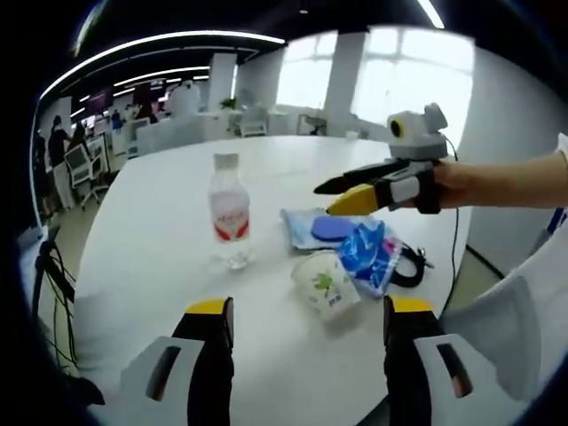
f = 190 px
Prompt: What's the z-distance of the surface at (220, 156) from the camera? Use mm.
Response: It's 191 mm away.

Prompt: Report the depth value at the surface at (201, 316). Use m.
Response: Approximately 0.078 m.

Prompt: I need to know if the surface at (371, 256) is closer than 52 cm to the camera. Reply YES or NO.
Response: YES.

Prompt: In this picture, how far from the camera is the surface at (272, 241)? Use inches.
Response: Depth: 13.6 in.

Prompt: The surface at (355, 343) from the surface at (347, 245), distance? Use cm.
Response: That's roughly 17.4 cm.

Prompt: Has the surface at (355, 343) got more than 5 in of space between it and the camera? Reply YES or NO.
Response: YES.

